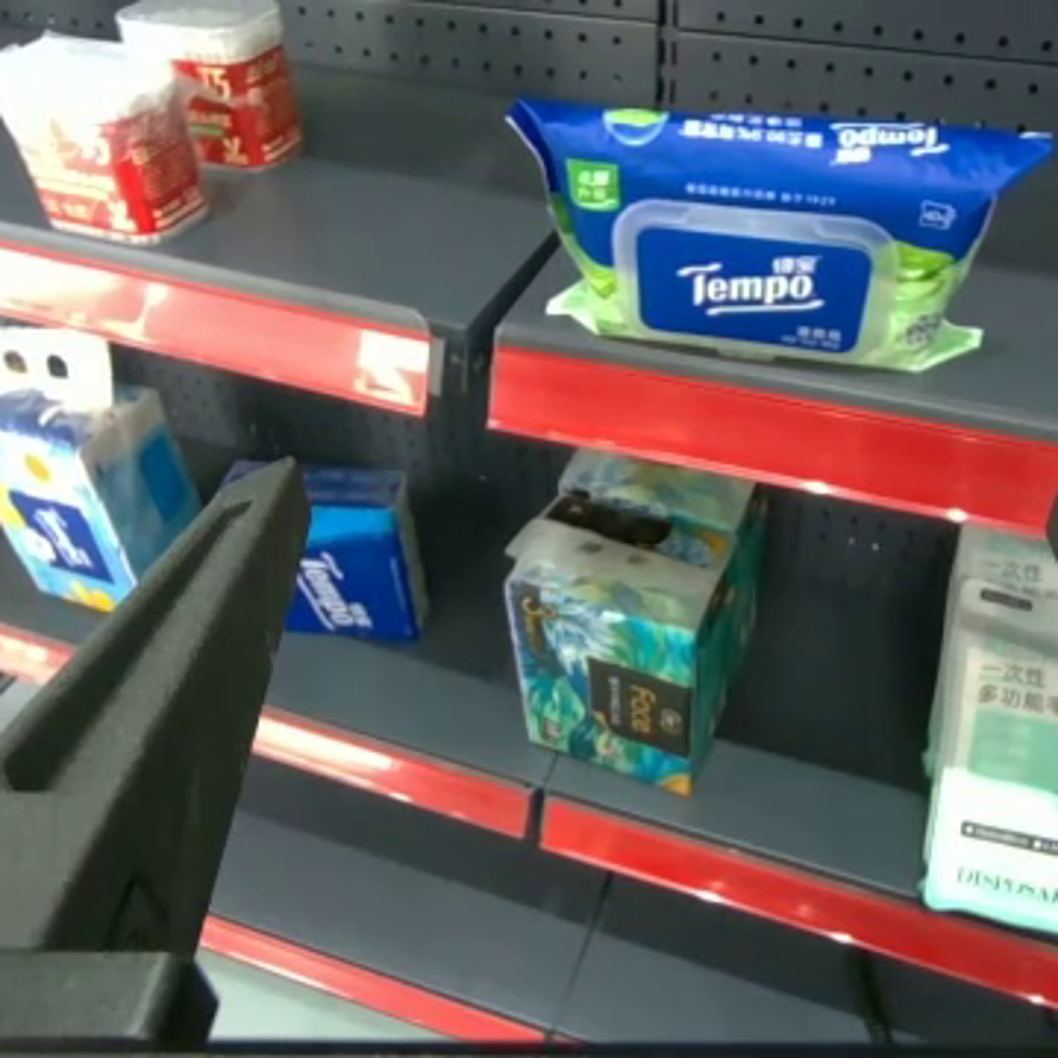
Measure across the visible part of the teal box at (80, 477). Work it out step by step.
Physical size ≈ 15.1 cm
Edges: (2, 521), (169, 429)
Size in the image = √((169 - 2)² + (521 - 429)²) = 191 px
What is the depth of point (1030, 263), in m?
0.484
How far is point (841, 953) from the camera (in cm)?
91.8
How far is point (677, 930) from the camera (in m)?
0.933
